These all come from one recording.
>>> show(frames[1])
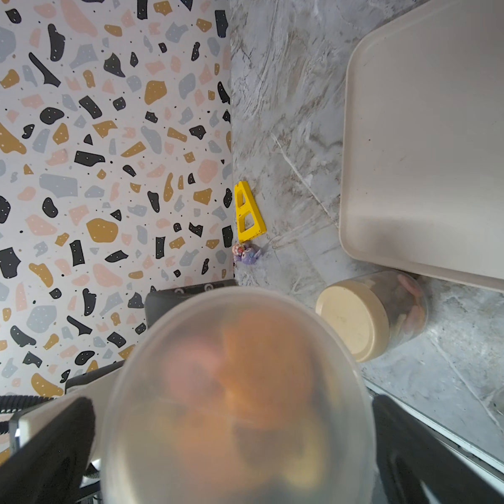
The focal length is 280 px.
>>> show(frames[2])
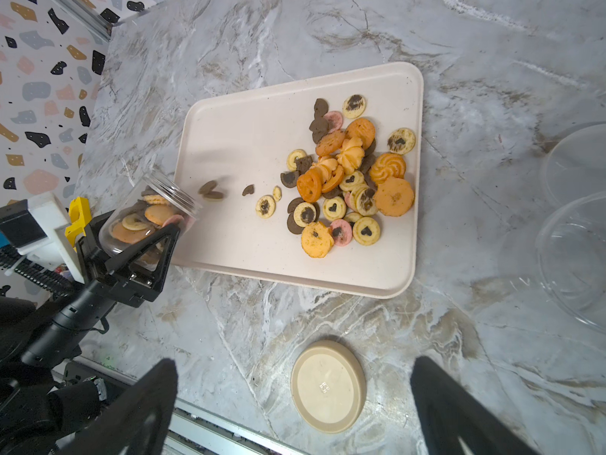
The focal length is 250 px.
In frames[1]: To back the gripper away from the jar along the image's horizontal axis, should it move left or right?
Left

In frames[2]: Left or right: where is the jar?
Left

